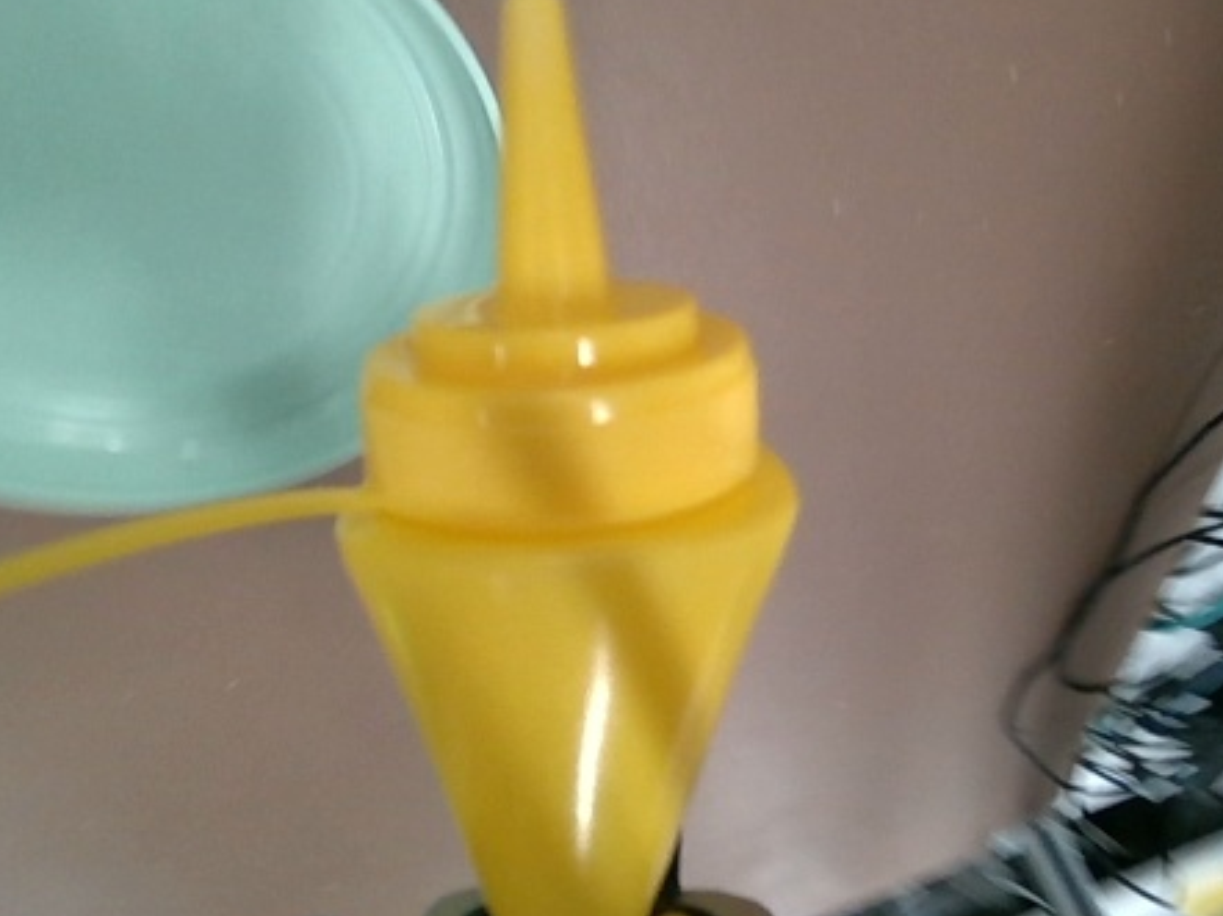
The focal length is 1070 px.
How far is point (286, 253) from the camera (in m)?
0.311
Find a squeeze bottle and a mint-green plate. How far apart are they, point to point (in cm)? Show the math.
Squeeze bottle: pixel (565, 549), depth: about 10.2 cm
Mint-green plate: pixel (148, 136), depth: about 27.5 cm
Difference across the image: about 15.8 cm
Depth difference = 27.5 - 10.2 = 17.3 cm
Distance = sqrt(difference across the image^2 + depth difference^2) = sqrt(15.8^2 + 17.3^2) = 23.4 cm
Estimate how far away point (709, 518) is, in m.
0.105
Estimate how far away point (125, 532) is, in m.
0.374
